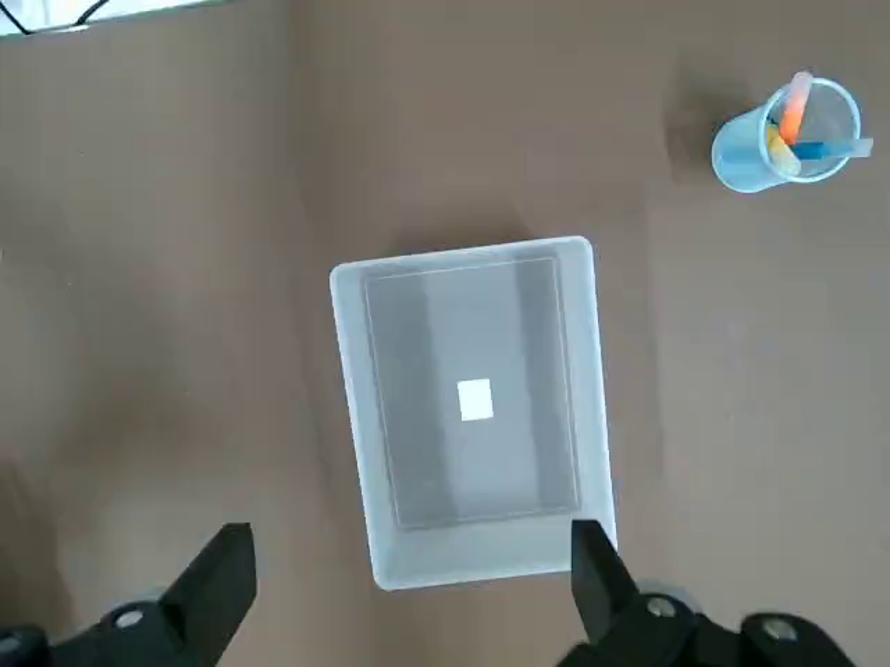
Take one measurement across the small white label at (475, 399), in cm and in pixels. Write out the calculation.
True size: about 4.4 cm
Opposite edges: (473, 379), (477, 418)
Size in pixels = sqrt((477 - 473)^2 + (418 - 379)^2) = 39 px
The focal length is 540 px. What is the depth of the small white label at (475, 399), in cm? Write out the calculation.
Depth = focal length * true size / size in pixels = 540 * 4.4 / 39 = 60.9 cm
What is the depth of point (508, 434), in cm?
60.7
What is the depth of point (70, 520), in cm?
62.7
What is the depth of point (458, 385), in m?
0.601
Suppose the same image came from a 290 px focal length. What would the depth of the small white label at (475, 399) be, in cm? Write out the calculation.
Depth = focal length * true size / size in pixels = 290 * 4.4 / 39 = 32.7 cm
